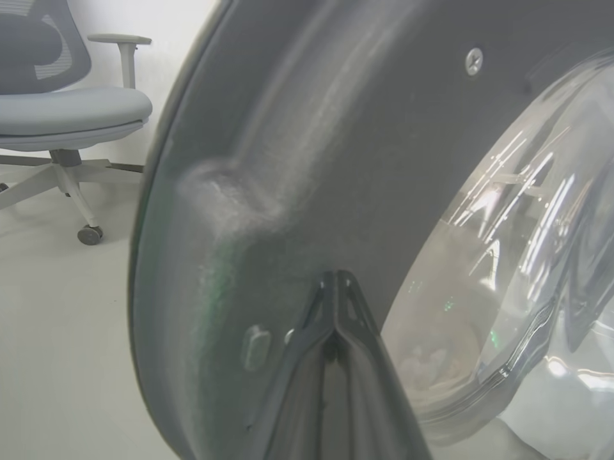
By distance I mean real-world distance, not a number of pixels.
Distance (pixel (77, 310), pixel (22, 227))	45.9 cm.
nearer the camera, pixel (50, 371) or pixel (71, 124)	Pixel (50, 371).
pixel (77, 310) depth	74.8 cm.
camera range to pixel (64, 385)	60.2 cm.
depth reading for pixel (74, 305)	76.0 cm.
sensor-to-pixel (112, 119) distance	89.6 cm.
